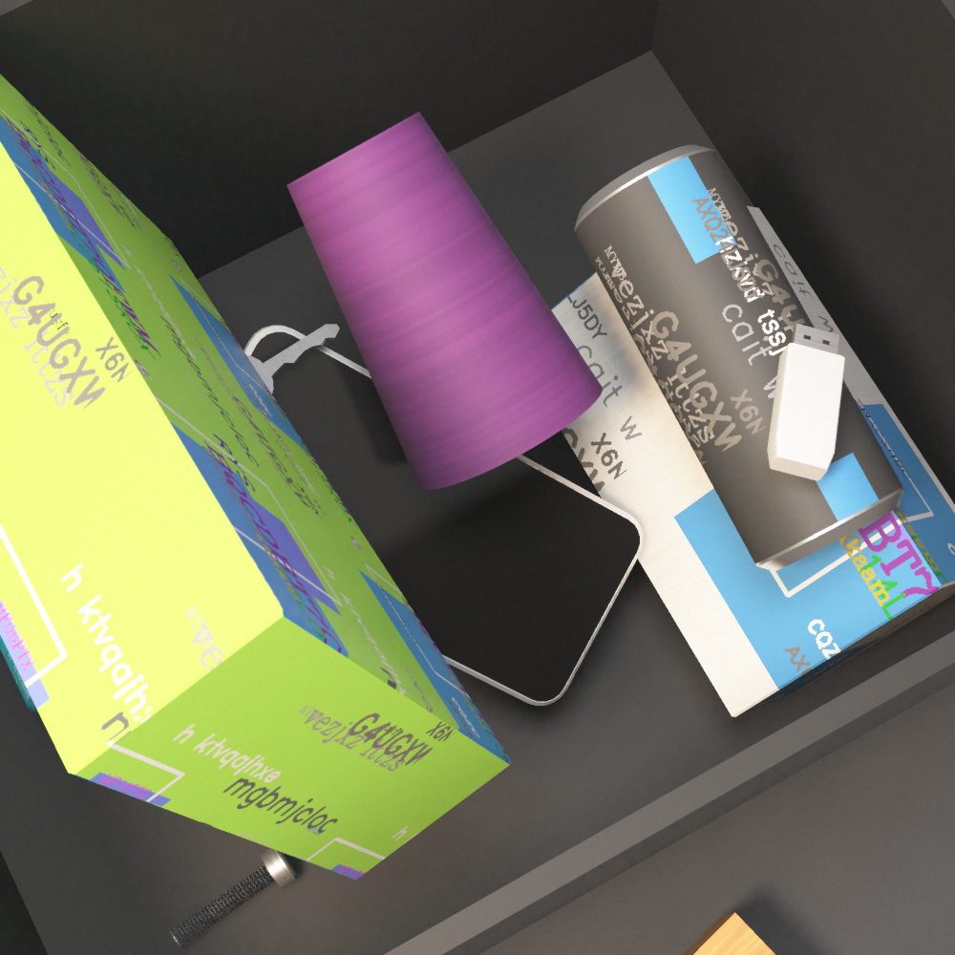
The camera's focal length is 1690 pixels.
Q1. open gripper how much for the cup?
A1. 2.2 inches

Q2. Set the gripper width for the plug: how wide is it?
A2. 0.8 inches

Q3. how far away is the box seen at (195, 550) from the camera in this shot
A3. 14.1 inches

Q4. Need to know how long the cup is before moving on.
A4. 4.2 inches

